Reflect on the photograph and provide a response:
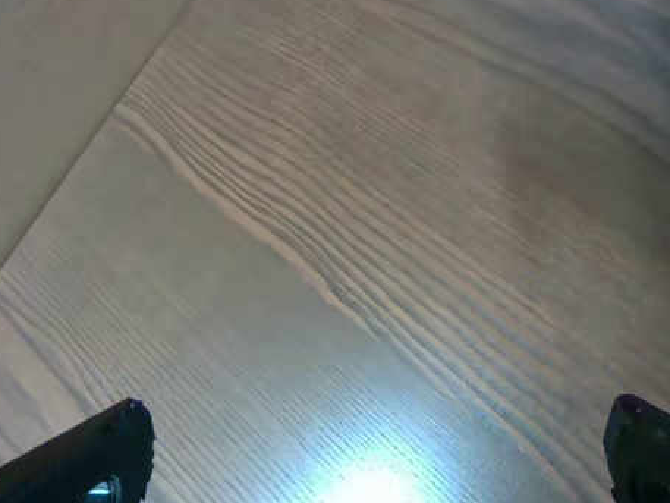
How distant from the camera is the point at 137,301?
15.24 inches

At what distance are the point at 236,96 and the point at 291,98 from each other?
48mm

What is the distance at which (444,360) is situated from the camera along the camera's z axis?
11.90 inches

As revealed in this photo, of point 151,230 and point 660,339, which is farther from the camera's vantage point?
point 151,230

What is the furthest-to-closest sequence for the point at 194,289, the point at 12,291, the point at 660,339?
the point at 12,291
the point at 194,289
the point at 660,339

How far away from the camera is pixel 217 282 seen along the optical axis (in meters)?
0.37

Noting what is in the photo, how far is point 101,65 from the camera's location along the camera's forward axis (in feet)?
1.35

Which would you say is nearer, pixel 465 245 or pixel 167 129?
pixel 465 245

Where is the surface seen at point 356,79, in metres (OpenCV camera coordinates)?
(0.017, -0.128, 0.355)

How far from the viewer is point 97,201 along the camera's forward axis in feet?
1.37

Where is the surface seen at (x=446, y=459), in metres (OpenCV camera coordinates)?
(0.070, 0.131, 0.292)

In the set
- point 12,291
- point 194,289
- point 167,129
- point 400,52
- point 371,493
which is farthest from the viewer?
point 12,291

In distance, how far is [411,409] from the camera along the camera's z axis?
11.97 inches

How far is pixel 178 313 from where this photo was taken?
0.37 metres

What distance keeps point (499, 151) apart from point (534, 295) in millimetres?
98

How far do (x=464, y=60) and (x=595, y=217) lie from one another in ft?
0.46

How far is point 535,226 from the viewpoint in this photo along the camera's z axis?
0.973 feet

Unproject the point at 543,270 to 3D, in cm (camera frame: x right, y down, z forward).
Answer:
(13.1, 1.2, 29.1)

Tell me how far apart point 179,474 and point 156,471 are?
2.0 centimetres

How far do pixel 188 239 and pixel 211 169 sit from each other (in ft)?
0.19

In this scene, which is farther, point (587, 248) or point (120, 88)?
point (120, 88)

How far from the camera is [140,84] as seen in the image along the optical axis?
422mm

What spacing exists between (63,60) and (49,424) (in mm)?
292
